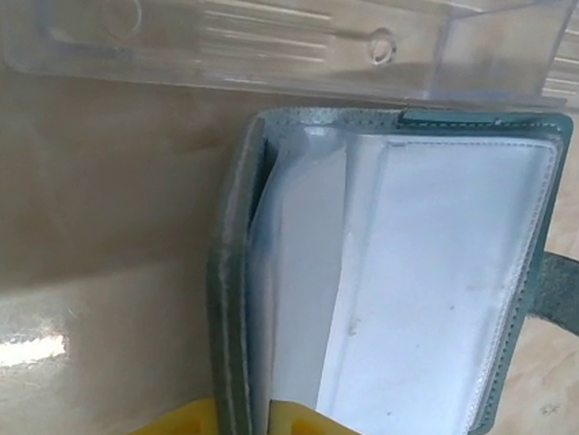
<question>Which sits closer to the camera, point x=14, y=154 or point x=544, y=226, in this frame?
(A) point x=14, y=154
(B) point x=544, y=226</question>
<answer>A</answer>
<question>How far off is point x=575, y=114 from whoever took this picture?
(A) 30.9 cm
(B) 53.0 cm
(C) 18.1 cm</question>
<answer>C</answer>
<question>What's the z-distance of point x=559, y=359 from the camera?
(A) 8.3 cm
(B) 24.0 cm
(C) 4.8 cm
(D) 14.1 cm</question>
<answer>B</answer>
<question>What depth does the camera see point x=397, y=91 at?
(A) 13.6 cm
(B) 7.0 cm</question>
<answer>A</answer>
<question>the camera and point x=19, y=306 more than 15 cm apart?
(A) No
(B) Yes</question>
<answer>A</answer>
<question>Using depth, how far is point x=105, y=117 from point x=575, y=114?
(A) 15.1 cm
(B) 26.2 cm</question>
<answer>A</answer>
